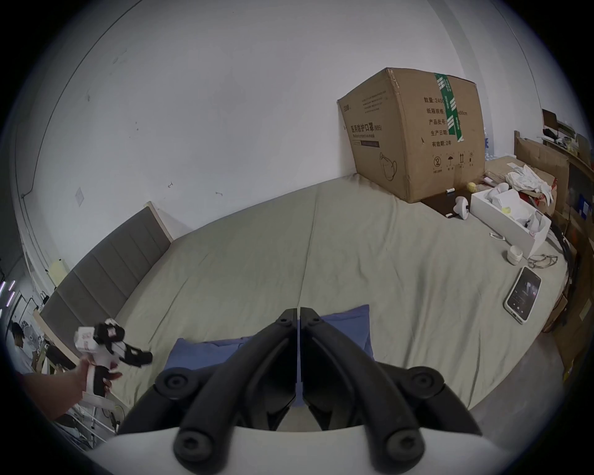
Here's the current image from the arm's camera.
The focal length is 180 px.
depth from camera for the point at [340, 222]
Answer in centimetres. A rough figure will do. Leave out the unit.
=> 60
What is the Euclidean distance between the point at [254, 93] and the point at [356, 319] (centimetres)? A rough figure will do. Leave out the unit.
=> 119
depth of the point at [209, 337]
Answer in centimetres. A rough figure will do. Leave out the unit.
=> 35
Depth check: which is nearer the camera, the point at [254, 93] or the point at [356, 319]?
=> point at [356, 319]
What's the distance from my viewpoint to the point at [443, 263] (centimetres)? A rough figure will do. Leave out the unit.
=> 31
